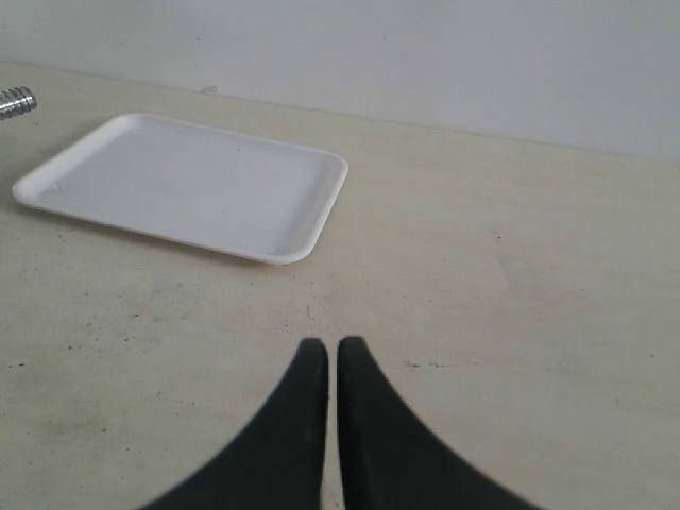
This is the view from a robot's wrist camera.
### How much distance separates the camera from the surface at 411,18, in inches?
23.6 inches

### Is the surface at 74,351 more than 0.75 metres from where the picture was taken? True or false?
false

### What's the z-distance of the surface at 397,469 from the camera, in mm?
67 millimetres

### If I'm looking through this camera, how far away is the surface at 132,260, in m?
0.402 metres

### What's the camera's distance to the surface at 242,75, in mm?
668 millimetres

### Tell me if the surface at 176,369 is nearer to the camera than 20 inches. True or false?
true

